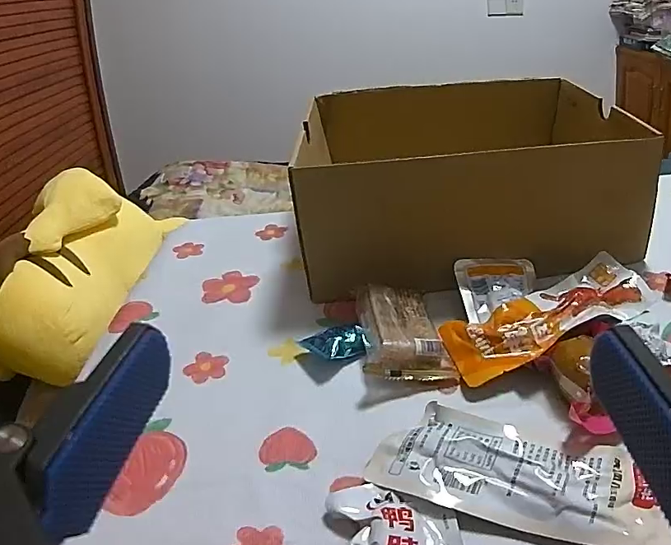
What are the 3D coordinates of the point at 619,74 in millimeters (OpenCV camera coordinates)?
(1369, -913, 2017)

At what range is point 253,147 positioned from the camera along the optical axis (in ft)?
7.474

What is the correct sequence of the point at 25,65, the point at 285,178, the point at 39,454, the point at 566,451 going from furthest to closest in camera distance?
1. the point at 285,178
2. the point at 25,65
3. the point at 566,451
4. the point at 39,454

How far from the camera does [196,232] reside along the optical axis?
1.864ft

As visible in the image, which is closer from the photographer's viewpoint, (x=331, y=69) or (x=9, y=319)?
(x=9, y=319)

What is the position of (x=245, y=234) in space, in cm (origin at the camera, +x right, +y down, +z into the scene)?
(-9.9, -4.0, 55.0)

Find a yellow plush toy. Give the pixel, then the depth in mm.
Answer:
(58, 287), 600 mm

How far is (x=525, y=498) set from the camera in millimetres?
231

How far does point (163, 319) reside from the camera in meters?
0.426

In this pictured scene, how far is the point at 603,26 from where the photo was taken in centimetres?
192.8

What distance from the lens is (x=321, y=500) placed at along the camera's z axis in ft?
0.869

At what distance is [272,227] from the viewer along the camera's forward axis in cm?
56.0

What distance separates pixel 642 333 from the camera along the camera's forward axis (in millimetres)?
305

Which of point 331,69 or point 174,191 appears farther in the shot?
point 331,69

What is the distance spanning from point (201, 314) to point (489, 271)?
0.245 meters

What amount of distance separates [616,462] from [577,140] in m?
0.375

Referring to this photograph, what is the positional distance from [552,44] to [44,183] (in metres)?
2.121

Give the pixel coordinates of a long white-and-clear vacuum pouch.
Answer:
(519, 477)

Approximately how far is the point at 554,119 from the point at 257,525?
53.8cm
